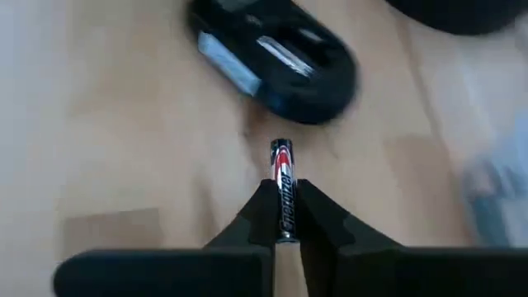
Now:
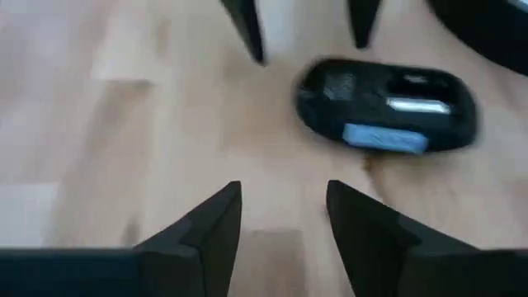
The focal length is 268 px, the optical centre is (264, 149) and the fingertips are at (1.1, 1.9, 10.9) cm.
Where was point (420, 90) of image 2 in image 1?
[303, 46]
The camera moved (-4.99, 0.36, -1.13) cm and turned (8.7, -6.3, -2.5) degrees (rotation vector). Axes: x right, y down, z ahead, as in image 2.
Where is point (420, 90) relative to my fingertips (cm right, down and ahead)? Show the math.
In image 1: (303, 46)
Lens distortion: small
With the camera's turn undone = (303, 46) rotated by (-8.7, 6.3, 2.5) degrees = (335, 91)
Parallax in x = 335 - 420 = -85 px
Pixels from centre = 335 - 264 = 71 px
Depth = (focal length · move right - pixels from centre · move ahead) / parallax = (268 · (-4.99) - 71 · (-1.13)) / (-85) = (-1337.32 - (-80.23)) / (-85) = -1257.09 / (-85) = 14.8 cm
Right of the camera = (x - centre x) · depth / focal length = (420 - 264) · 14.8 / 268 = 8.6 cm
Down from the camera = (y - centre y) · depth / focal length = (90 - 149) · 14.8 / 268 = -3.3 cm
Offset = (right, down, depth) - fingertips = (8.6, -3.3, 14.8) - (1.1, 1.9, 10.9) = (7.5, -5.2, 3.9) cm
Is that point where the fingertips would close? no
